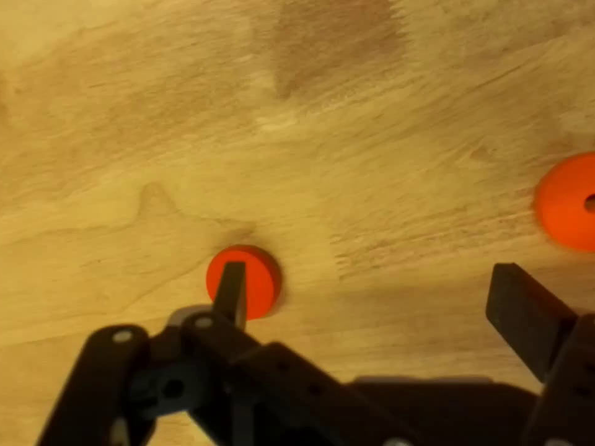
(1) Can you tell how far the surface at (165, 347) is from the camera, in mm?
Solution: 111
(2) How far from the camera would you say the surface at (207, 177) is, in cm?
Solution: 21.8
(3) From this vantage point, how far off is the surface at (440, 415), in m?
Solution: 0.087
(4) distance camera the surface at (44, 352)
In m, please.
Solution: 0.275
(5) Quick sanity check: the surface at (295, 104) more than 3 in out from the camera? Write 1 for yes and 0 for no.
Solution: 1
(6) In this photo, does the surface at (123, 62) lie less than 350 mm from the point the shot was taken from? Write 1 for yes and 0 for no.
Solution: 1
